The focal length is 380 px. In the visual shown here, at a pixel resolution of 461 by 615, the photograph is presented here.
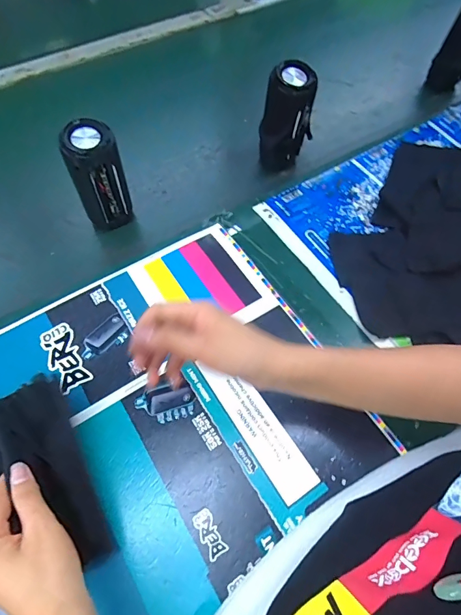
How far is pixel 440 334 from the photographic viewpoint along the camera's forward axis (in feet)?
1.50

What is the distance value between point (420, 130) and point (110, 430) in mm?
660

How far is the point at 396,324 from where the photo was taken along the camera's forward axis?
1.533 ft

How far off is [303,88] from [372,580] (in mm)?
506

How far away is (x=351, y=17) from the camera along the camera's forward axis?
0.81 meters

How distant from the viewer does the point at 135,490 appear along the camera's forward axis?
38.4 centimetres

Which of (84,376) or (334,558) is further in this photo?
(84,376)

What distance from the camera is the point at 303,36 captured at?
77.7cm

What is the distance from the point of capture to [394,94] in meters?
0.70

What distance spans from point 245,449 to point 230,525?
0.07m

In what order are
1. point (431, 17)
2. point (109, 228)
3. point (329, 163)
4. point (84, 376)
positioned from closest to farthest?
1. point (84, 376)
2. point (109, 228)
3. point (329, 163)
4. point (431, 17)

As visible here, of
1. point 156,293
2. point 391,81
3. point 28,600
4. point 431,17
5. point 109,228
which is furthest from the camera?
point 431,17

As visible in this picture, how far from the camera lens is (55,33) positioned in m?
1.20

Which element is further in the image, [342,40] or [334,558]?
[342,40]

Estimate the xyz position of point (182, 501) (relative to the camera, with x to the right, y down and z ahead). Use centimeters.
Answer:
(-4.8, 19.5, 38.3)

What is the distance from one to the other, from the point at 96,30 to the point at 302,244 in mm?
915

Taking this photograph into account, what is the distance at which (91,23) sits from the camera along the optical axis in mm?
982

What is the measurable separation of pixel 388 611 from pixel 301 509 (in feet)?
0.64

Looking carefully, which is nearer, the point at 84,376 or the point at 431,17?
the point at 84,376

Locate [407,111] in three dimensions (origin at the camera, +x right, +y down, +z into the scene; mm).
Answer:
(318, -352, 687)

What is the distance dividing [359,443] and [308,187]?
37.2cm

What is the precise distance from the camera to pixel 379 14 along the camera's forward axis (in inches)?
32.31

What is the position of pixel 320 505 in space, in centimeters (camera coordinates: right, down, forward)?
(8.9, 19.4, 37.6)
